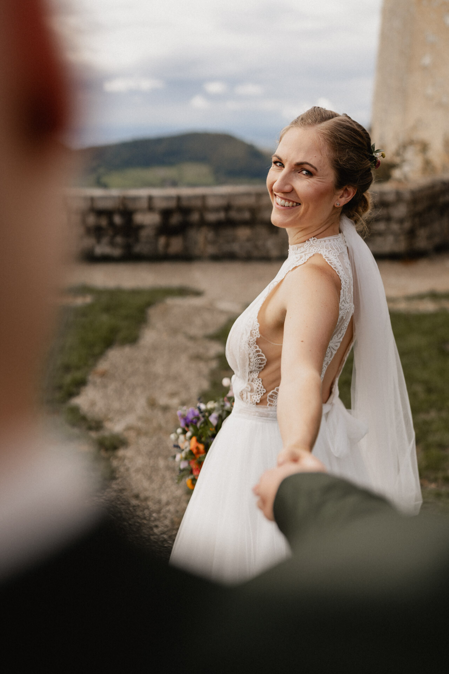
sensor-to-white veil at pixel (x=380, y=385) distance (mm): 1658
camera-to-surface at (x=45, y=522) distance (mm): 704
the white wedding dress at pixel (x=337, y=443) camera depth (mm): 1553
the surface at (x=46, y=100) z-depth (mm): 712
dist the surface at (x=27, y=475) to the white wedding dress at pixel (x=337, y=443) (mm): 943
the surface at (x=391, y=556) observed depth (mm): 715
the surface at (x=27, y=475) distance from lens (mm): 714
